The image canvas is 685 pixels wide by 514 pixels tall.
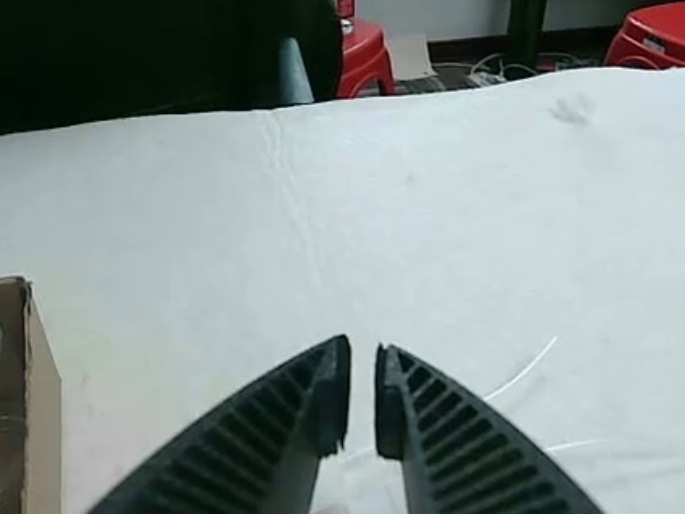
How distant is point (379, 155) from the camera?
42.0 cm

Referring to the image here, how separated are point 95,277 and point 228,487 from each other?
0.872 feet

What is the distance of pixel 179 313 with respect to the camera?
0.322 meters

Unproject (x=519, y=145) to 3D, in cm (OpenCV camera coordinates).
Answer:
(10.5, -6.6, 42.3)

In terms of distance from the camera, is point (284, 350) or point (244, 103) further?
point (244, 103)

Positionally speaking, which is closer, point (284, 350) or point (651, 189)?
point (284, 350)

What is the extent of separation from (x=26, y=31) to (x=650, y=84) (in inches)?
17.39

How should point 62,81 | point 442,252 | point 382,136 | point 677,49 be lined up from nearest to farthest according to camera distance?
point 442,252 → point 382,136 → point 62,81 → point 677,49

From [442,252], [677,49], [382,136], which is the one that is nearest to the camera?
[442,252]

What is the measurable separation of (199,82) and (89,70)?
0.091 metres

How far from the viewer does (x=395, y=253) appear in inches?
13.70

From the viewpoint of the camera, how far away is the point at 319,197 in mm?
389

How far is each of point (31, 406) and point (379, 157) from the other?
0.248 meters

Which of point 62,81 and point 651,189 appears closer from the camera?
point 651,189

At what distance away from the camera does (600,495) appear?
0.787ft

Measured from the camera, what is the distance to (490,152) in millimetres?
419

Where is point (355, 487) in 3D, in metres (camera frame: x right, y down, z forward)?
(0.004, 0.077, 0.243)

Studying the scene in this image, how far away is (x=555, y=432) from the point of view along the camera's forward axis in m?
0.261

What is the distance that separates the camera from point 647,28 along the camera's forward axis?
141.4cm

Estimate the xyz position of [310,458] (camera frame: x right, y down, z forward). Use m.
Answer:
(-0.005, 0.032, 0.117)

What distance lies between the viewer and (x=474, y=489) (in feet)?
0.303

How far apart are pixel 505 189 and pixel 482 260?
63 mm

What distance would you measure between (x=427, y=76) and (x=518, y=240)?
1725mm
